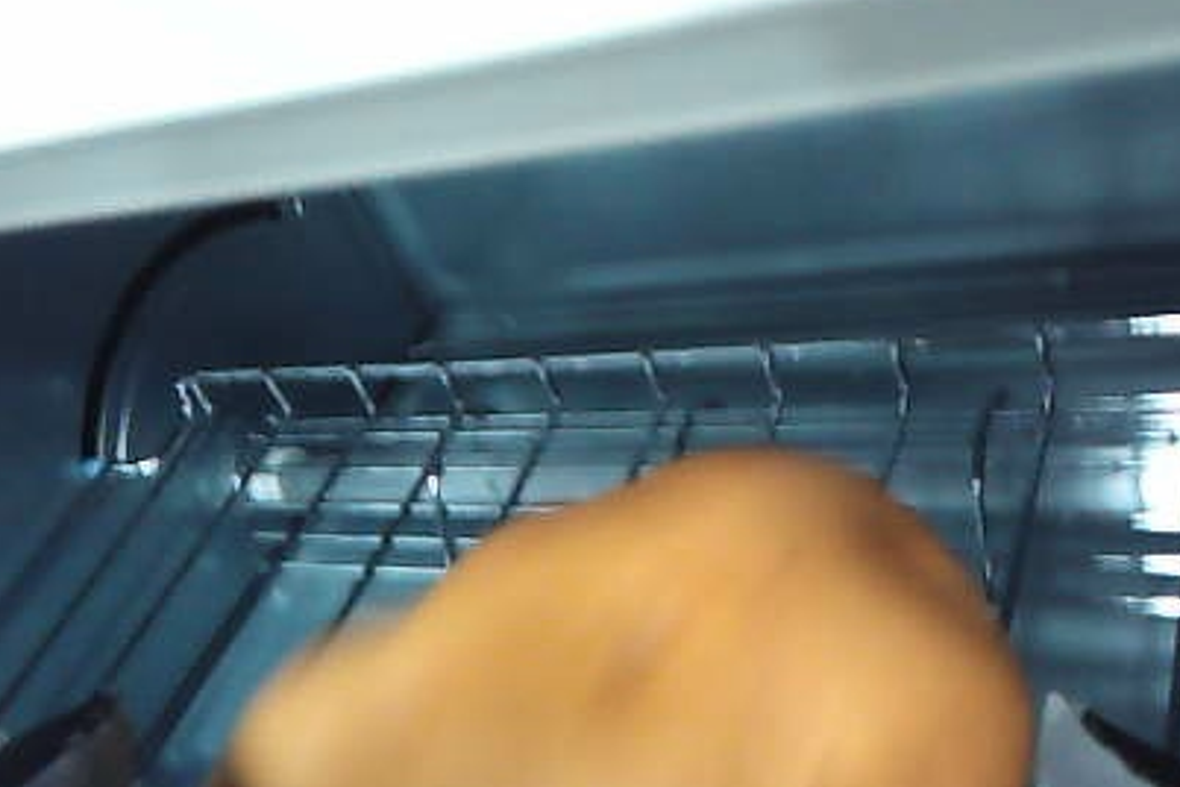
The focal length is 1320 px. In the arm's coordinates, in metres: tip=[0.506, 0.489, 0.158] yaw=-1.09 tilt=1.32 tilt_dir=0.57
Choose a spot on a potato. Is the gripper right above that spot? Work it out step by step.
Potato: at (620, 770)
Where the gripper would land: (609, 729)
Offset right in the picture ≈ 0.006 m
Offset up in the picture ≈ -0.018 m
Picture right, in the arm's axes = (cos(yaw), sin(yaw)) = (cos(-1.09), sin(-1.09)) = (0.462, -0.887)
Picture up, in the arm's axes = (-sin(yaw), cos(yaw)) = (0.887, 0.462)
Move = offset right · picture right + offset up · picture up = 0.006 · (0.462, -0.887) + (-0.018) · (0.887, 0.462) = (-0.013, -0.014) m
New position = tip + move = (0.506, 0.489) + (-0.013, -0.014) = (0.493, 0.475) m
Distance to move = √((-0.013)² + (-0.014)²) = 0.019 m
Lined up (within 0.02 m)? 0.019 < 0.02, so yes
